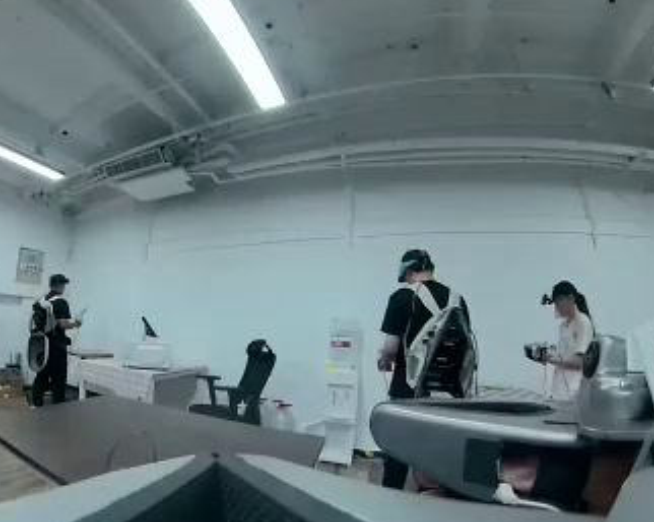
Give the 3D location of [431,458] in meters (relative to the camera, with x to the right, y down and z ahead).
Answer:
(0.055, 0.088, 0.132)

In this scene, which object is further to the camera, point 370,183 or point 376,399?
point 370,183

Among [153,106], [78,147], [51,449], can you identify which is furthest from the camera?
[78,147]

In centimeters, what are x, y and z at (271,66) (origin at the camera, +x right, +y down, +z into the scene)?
(-27.6, -125.7, 184.0)

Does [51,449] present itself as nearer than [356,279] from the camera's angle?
Yes

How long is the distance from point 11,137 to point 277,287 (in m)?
3.38

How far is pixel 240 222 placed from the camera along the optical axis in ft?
11.34

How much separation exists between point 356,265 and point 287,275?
0.70 m

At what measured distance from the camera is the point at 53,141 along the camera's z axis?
2.51 metres

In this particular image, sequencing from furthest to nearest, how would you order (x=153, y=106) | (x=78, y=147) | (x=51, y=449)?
1. (x=78, y=147)
2. (x=153, y=106)
3. (x=51, y=449)

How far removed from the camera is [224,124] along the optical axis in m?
3.07

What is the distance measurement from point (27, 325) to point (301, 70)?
4855 millimetres

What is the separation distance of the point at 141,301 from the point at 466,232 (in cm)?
373.6

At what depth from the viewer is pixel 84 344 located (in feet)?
10.82

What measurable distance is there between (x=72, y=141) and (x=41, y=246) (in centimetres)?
179.2

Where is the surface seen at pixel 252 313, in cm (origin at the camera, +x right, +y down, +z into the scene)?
(-75.4, 55.0, 312.4)

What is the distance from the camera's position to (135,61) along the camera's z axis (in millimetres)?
2140

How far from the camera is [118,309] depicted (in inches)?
132.01

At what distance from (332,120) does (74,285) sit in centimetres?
422.6

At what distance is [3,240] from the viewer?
8.570 feet

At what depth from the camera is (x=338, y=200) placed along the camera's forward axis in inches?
132.51

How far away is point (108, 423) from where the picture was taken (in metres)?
0.88

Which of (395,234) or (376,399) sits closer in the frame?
(376,399)
